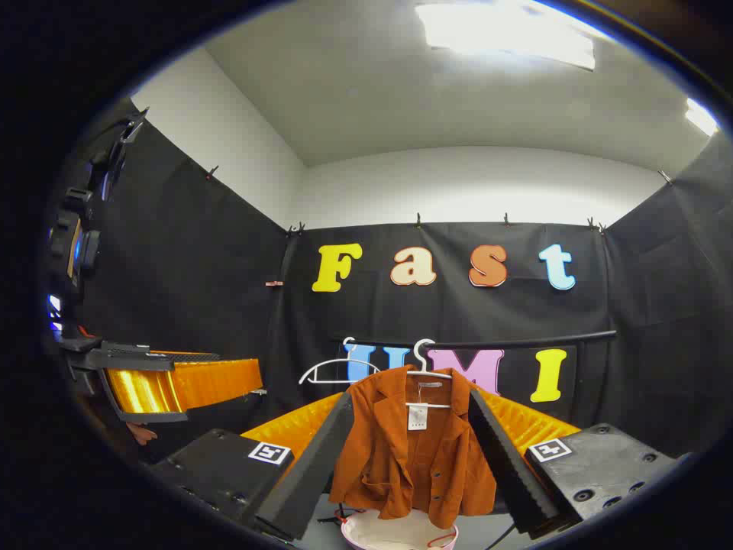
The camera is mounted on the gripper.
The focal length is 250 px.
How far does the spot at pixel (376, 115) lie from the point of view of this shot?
1.81 m.
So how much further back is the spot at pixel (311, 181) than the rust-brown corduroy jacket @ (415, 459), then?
1.91 m.
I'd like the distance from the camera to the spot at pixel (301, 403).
1.10 m.
